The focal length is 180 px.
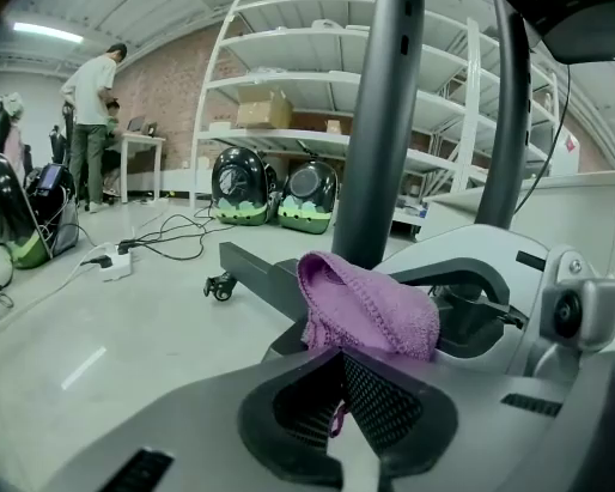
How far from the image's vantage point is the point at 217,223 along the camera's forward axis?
1017mm

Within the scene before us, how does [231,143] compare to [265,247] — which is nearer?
[265,247]

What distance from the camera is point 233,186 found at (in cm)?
89.3

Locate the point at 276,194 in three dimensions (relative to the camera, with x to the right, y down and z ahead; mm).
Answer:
(-194, -322, 1129)

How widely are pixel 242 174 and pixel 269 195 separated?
24.1cm

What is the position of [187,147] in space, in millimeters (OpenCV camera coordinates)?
(-1561, -1254, 2029)

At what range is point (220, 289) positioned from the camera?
13.84 inches

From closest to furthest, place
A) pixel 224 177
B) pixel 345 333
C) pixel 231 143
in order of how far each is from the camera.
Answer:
pixel 345 333 < pixel 224 177 < pixel 231 143

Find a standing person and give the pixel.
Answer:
[95, 89]

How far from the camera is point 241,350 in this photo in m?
0.257

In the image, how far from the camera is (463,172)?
0.909 meters

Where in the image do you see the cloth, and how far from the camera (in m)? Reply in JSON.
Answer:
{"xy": [370, 309], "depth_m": 0.079}

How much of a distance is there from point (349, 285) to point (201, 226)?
101.1cm

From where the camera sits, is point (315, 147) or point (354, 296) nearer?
point (354, 296)

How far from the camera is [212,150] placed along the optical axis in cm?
194.8

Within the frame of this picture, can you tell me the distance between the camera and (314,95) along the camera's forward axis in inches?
48.72

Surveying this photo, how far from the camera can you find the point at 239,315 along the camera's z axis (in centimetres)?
33.5

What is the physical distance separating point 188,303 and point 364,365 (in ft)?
1.300

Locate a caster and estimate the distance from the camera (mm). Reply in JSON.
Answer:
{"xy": [223, 287], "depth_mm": 353}

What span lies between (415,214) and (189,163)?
2.605 meters
